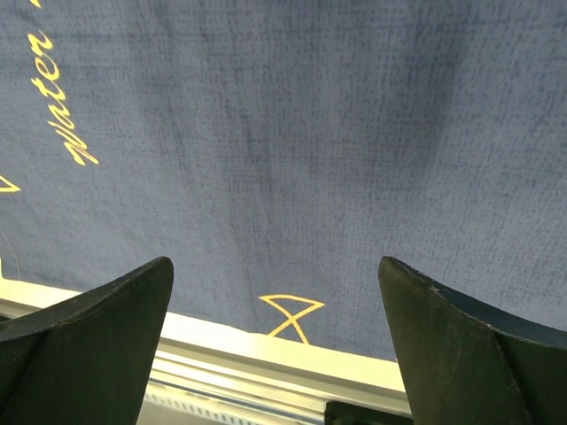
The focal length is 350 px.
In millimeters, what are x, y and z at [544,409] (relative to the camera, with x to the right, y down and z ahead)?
(46, 34, 61)

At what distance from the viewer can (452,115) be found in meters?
0.155

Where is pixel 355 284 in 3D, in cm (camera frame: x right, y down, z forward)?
(4.9, 4.7, 23.4)

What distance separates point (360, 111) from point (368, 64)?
0.070ft

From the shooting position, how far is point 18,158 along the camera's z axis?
0.254m

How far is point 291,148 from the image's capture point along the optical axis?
0.187 m

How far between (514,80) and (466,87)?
0.018 meters

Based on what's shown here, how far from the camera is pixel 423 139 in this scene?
0.541ft

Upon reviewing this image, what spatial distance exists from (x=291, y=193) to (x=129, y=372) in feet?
0.416

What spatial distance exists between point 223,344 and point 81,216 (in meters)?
0.171

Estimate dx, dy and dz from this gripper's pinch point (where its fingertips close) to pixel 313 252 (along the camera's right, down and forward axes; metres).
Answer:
(0.023, 0.004, 0.079)

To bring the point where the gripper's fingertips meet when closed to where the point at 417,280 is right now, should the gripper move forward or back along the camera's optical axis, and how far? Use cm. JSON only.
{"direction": "back", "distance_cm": 3.5}

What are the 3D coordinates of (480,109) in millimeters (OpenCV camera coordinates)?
(86, -46, 150)

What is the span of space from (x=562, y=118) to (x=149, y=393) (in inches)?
19.89

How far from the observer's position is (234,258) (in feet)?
0.826

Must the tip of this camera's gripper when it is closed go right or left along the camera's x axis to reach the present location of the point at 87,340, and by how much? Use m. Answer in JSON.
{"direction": "left", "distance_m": 0.044}

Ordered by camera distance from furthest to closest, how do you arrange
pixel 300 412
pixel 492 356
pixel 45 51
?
pixel 300 412 → pixel 45 51 → pixel 492 356

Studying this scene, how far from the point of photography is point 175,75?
0.594ft

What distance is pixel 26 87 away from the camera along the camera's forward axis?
0.212 m

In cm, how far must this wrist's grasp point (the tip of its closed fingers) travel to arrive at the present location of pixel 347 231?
7.4

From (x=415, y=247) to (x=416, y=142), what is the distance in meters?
0.066

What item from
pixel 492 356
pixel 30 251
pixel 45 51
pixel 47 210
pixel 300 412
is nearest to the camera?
pixel 492 356

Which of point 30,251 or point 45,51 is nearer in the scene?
point 45,51

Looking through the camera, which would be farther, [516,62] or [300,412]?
[300,412]

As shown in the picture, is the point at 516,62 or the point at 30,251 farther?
the point at 30,251

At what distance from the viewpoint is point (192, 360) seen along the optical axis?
37.0 centimetres

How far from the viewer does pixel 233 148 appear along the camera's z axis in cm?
19.7
